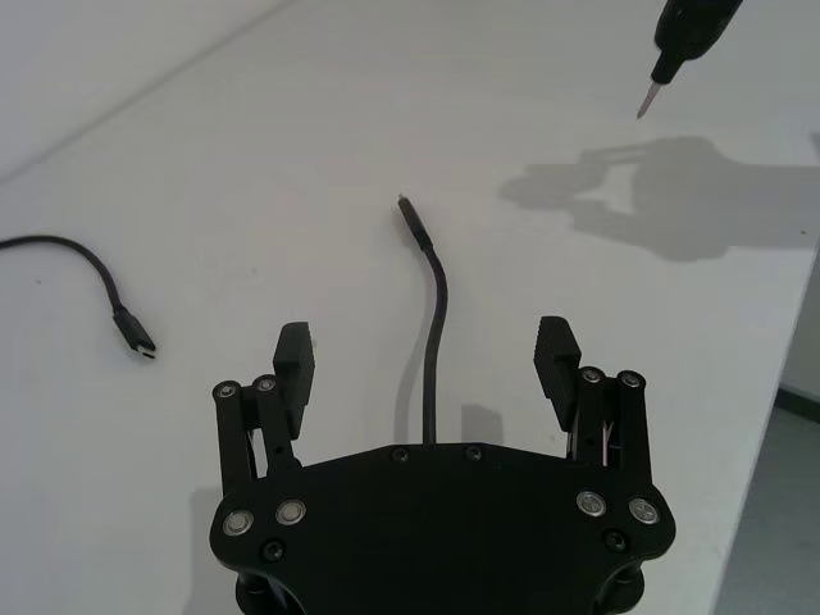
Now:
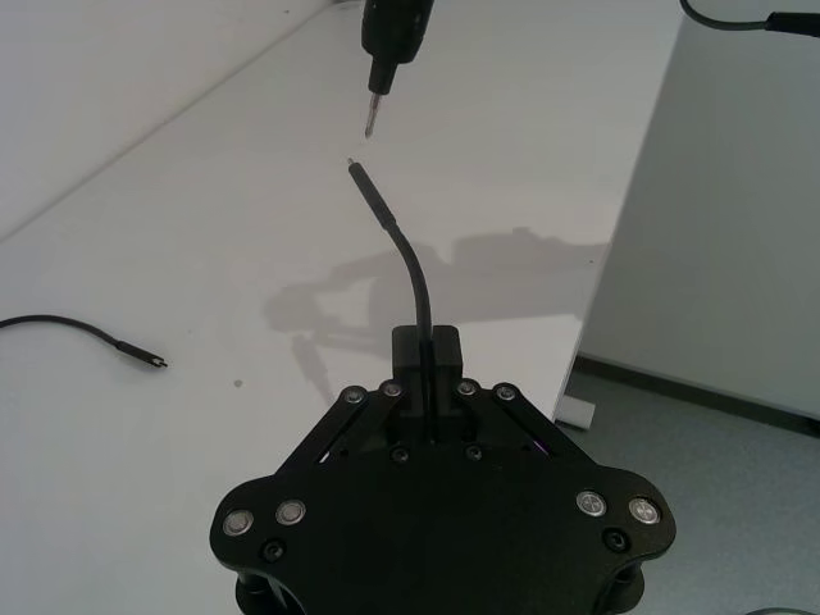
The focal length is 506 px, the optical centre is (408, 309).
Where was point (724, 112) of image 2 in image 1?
out of view
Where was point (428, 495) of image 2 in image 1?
on the gripper
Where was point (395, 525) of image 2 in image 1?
on the gripper
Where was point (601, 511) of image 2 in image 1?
on the gripper
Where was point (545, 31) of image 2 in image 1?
out of view
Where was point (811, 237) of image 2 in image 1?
out of view
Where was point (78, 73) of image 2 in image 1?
out of view
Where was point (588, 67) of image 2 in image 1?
out of view
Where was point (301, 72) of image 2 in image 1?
out of view
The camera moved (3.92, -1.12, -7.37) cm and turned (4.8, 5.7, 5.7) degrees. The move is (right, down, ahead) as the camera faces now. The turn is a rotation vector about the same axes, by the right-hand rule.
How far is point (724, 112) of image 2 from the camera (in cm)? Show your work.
Match in image 1: out of view, so can't triangulate
Estimated depth ≈ 75.0 cm
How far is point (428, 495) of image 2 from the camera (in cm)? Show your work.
Match in image 1: it moves with the camera, so can't triangulate
Estimated depth ≈ 10.2 cm
